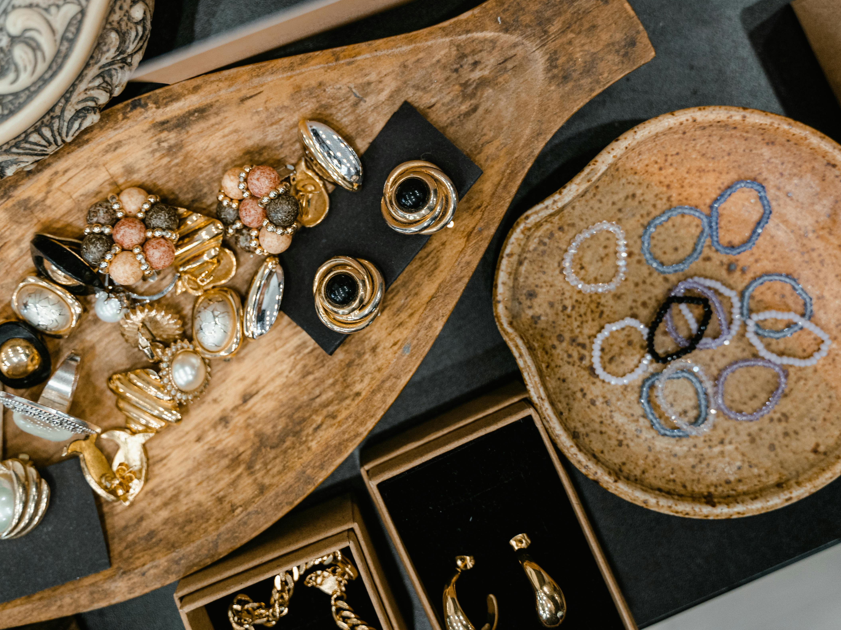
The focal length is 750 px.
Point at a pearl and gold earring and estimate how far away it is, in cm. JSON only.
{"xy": [9, 498], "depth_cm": 18.3}
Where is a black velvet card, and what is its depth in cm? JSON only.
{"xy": [368, 220], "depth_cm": 19.5}
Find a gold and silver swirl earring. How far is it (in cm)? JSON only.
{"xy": [418, 198], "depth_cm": 18.8}
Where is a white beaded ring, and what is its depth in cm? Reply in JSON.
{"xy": [797, 322], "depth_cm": 22.2}
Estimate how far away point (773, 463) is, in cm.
21.9
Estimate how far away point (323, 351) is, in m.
0.198
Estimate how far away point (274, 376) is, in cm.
19.8
